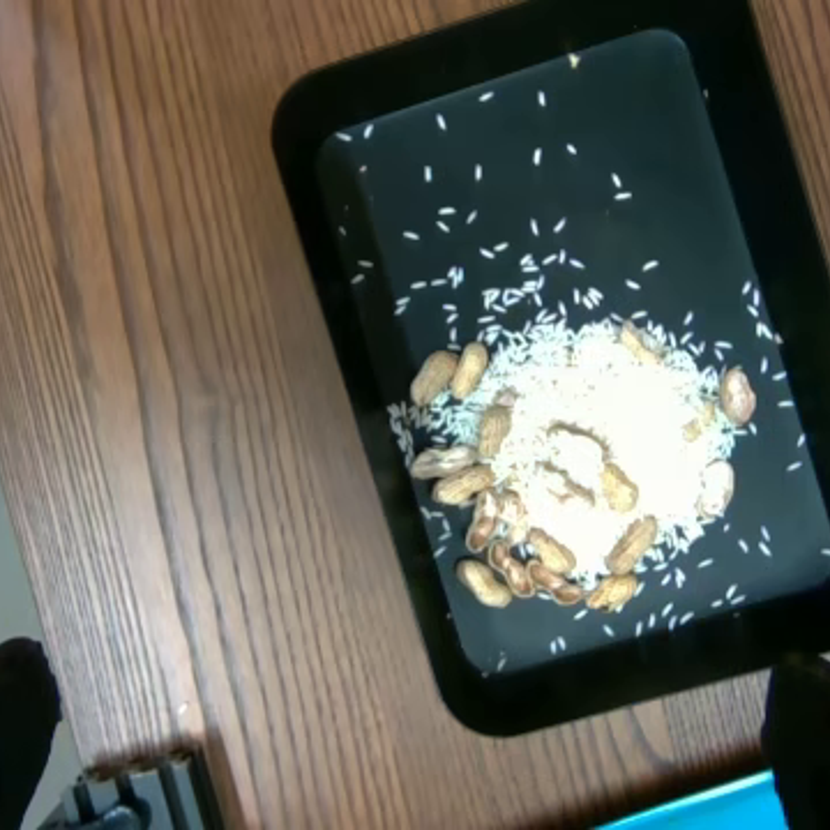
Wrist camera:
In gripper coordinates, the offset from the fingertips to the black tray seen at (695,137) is 12.0 centimeters to the right, 4.0 centimeters up and 26.5 centimeters forward.
